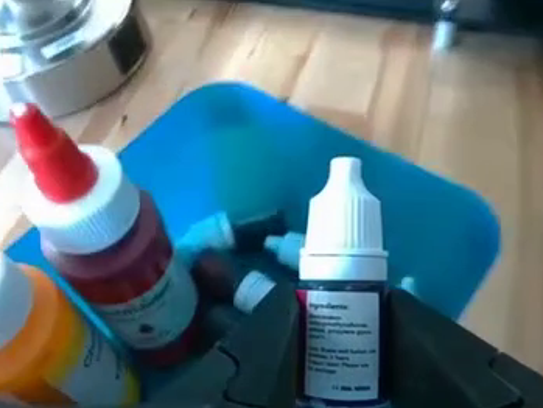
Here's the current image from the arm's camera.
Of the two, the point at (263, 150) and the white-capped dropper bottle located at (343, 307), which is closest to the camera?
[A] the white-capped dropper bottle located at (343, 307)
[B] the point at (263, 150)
A

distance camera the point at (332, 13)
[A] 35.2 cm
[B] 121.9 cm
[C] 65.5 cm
A

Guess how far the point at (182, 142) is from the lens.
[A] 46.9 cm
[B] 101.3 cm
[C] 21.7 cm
C

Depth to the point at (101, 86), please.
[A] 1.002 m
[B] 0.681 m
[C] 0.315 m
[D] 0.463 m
C

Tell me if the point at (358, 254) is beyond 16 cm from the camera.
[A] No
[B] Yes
A

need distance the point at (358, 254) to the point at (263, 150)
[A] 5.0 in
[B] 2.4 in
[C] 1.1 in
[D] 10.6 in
A

